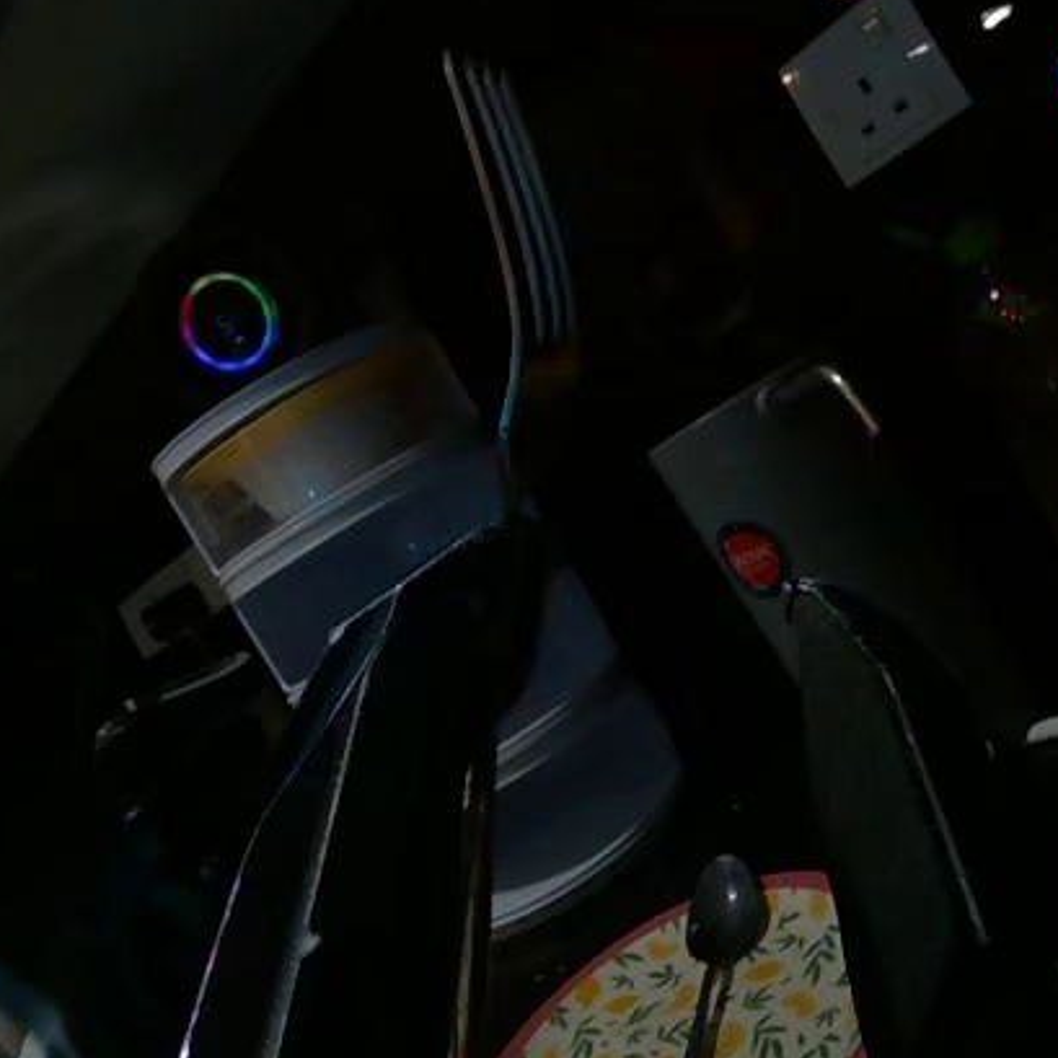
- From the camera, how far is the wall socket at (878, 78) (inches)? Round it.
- roughly 23 in
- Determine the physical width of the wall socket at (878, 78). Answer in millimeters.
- roughly 79 mm
